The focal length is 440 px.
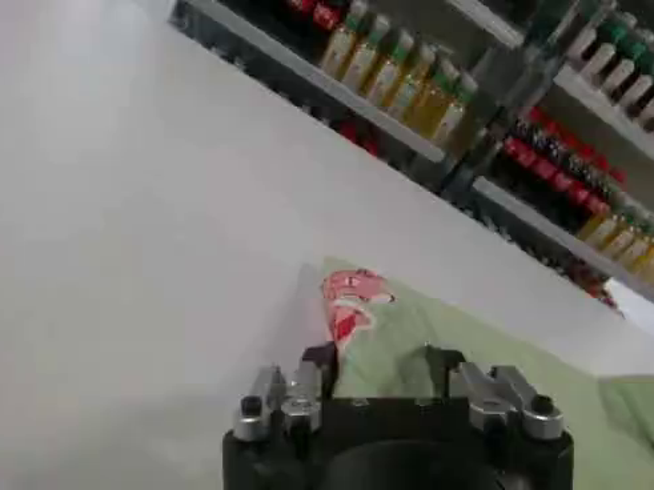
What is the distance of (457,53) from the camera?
1411 millimetres

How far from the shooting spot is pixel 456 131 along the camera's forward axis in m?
1.24

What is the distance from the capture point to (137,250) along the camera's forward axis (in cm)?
21.7

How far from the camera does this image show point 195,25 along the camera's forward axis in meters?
1.38

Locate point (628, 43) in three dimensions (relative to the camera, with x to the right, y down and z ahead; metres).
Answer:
(0.824, -0.553, 1.147)

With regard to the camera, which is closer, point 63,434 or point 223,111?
point 63,434

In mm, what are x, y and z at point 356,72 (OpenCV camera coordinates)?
(81, -466, 1190)

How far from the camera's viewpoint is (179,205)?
0.862 ft

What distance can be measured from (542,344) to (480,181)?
37.95 inches

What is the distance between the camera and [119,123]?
297 mm

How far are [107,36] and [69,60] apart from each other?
0.09 m

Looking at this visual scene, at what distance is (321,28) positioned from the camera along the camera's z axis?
1159 mm

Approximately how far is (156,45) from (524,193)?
1185 mm

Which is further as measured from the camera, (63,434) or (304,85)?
(304,85)

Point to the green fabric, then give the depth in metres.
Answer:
(556, 376), 0.353 metres

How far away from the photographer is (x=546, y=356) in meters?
0.37

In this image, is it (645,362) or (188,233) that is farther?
(645,362)

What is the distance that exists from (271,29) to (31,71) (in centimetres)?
96.7
